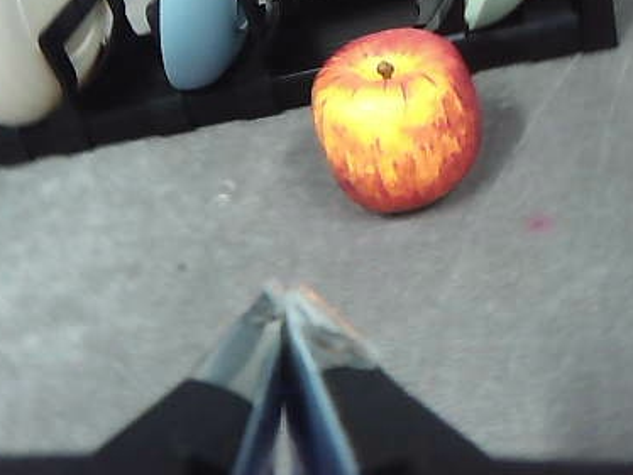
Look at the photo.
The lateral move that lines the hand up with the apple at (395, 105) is 42 millimeters to the right.
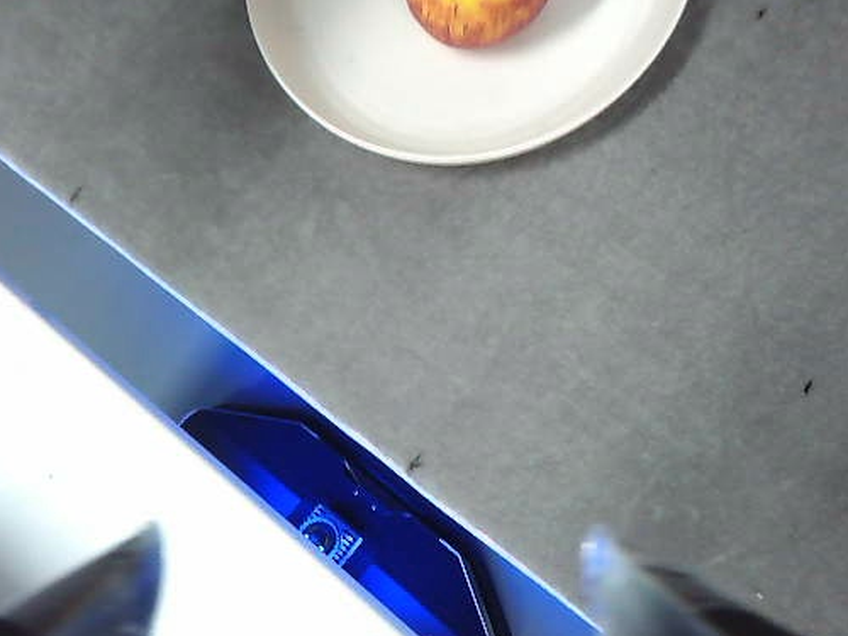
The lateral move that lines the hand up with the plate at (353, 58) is 12 millimeters to the left.
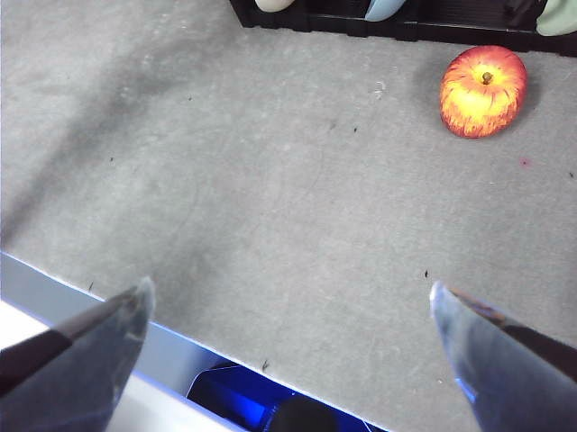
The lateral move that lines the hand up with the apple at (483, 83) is 156 millimeters to the right.
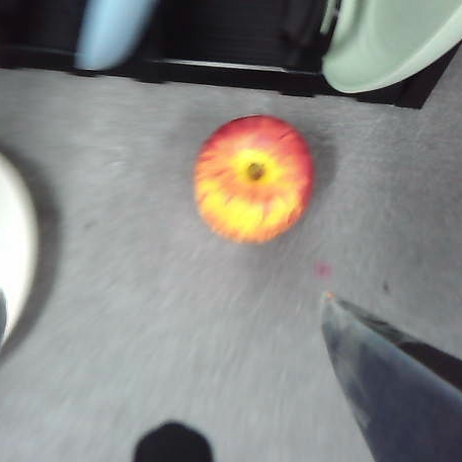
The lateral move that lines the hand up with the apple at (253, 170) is 48 millimeters to the right.
